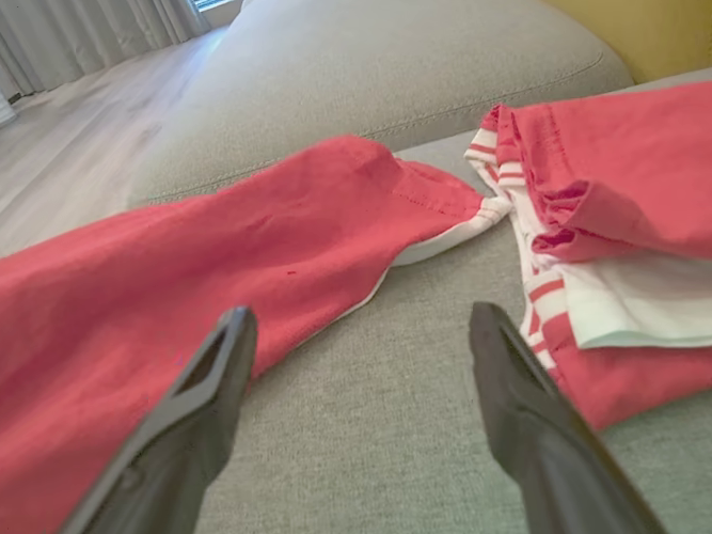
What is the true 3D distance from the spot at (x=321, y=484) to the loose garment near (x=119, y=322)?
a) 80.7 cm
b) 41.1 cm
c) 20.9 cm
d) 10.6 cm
d
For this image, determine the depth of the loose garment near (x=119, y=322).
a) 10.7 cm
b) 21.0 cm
b
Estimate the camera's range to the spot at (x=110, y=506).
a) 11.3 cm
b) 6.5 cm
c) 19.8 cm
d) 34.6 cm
b
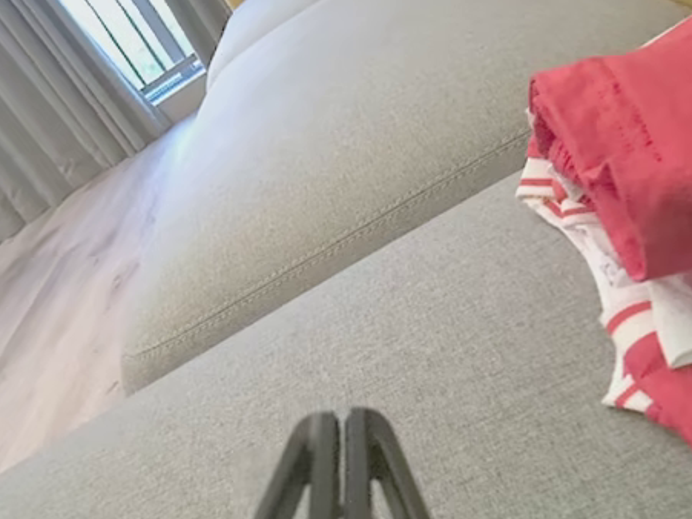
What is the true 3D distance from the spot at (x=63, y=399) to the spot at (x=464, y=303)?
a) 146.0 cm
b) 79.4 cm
a
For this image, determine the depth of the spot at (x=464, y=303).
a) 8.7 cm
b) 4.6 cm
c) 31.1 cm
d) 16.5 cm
c
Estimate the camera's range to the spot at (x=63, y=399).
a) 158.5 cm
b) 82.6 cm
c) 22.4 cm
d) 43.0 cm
a
